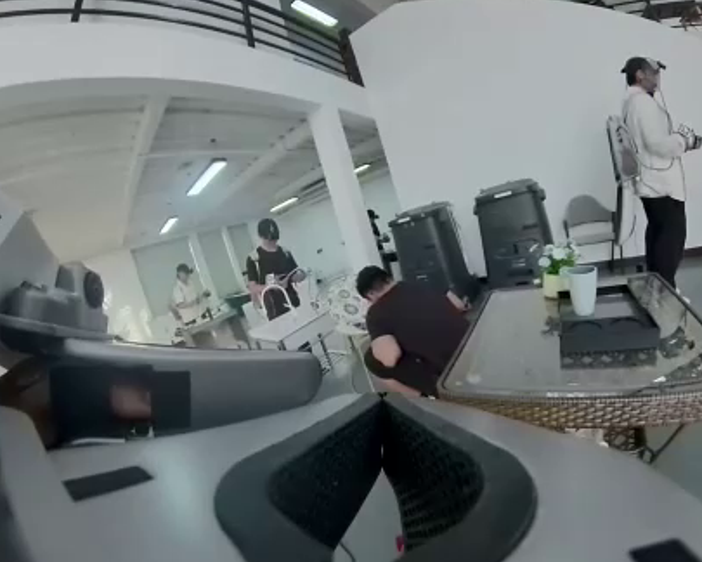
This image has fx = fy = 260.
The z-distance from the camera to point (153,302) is 507 centimeters.
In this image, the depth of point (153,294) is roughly 508 centimeters.
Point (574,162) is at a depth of 181 centimeters.
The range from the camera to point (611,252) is 181 centimeters.
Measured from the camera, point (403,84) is 255 centimeters away.
